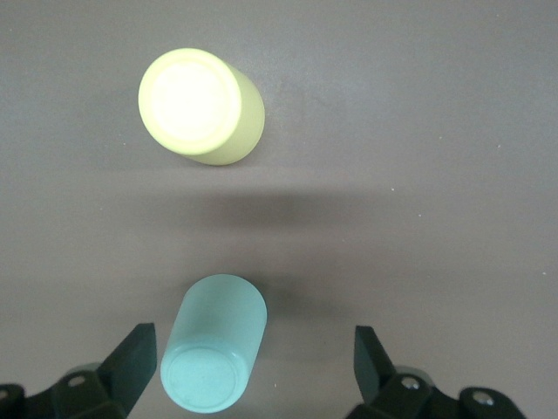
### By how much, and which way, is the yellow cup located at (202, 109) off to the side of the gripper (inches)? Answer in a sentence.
The lateral offset of the yellow cup located at (202, 109) from the gripper fingertips is 1.2 in left.

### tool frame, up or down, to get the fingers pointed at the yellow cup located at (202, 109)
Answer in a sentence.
In the gripper's frame, pointing straight at the yellow cup located at (202, 109) requires the gripper to move up.

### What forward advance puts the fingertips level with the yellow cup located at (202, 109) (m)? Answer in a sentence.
Depth-wise, along the approach, the yellow cup located at (202, 109) lies in front of the fingers by 0.032 m.

